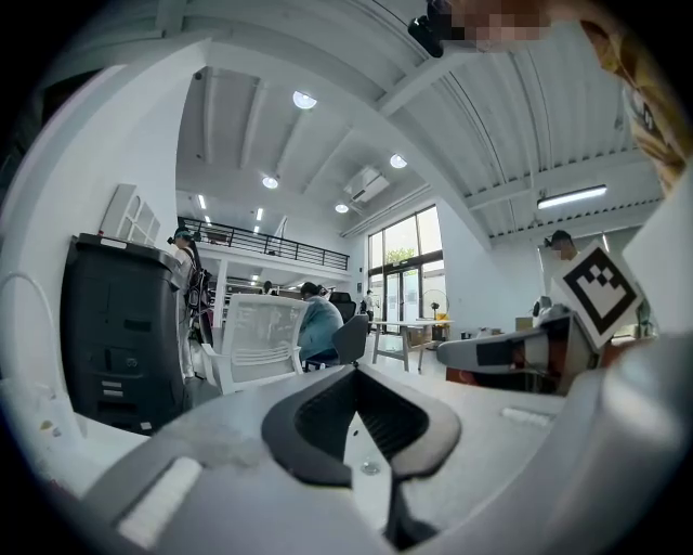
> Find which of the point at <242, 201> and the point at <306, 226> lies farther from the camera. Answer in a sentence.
I'd go with the point at <306, 226>.
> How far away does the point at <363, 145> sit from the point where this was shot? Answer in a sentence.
The point at <363, 145> sits about 2.46 meters away.
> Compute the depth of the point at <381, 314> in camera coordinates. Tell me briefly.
Close to 3.49 meters.
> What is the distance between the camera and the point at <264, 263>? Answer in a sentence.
The point at <264, 263> sits about 3.01 meters away.
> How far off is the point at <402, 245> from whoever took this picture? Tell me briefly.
About 3.24 meters from the camera.
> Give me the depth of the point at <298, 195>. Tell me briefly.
3.64 meters or so.
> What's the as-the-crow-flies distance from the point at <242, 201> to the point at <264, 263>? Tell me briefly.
roughly 1.55 meters
